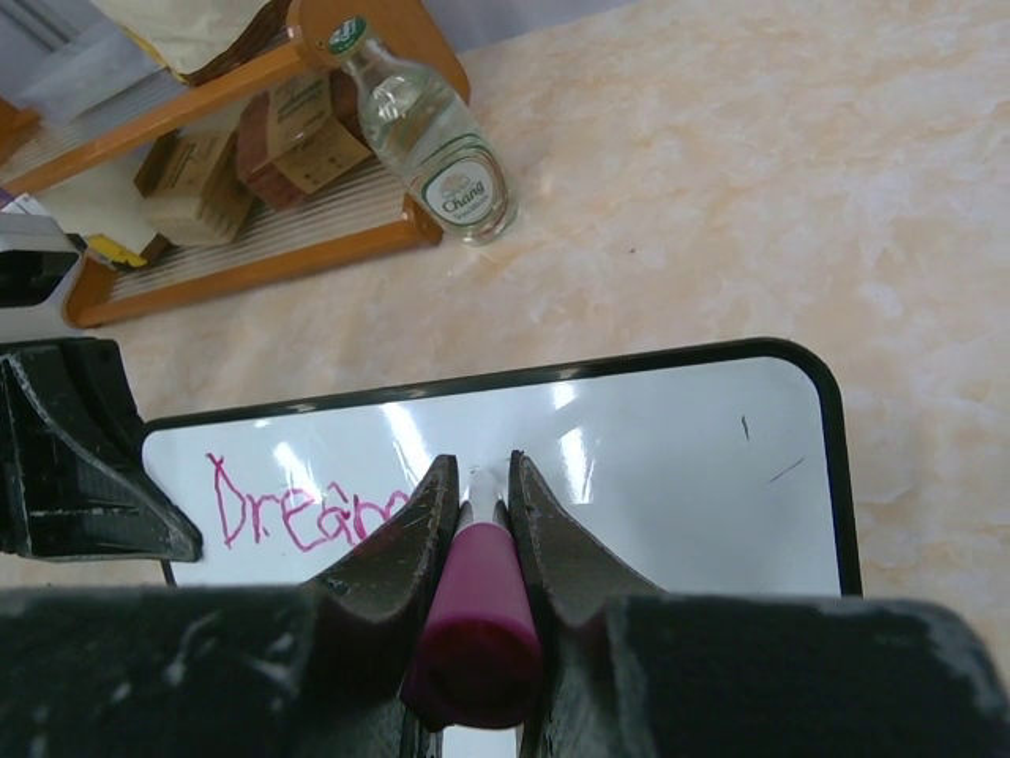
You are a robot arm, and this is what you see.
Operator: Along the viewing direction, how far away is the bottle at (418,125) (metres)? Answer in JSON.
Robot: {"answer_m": 0.379}
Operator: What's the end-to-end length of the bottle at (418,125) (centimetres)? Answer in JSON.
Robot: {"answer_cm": 16.6}
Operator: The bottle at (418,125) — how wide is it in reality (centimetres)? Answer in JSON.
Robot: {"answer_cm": 6.3}
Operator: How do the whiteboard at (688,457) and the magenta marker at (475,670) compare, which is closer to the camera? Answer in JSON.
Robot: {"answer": "magenta marker"}
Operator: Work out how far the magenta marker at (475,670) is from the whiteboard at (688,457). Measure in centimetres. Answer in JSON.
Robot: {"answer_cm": 13.6}
